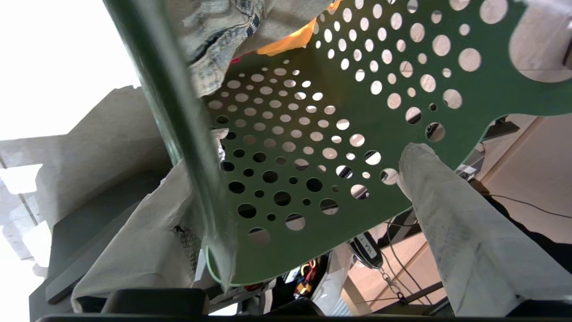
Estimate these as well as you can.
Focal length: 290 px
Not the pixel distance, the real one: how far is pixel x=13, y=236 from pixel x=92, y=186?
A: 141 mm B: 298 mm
A: 141 mm
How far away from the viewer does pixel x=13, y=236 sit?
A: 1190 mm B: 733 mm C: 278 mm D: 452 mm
D: 452 mm
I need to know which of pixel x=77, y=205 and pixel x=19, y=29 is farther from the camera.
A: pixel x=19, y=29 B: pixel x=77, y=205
B: pixel x=77, y=205
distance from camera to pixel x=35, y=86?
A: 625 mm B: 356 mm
B: 356 mm
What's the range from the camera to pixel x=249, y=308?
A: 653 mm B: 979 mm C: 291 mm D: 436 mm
D: 436 mm
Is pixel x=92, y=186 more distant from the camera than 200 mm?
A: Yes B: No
A: Yes
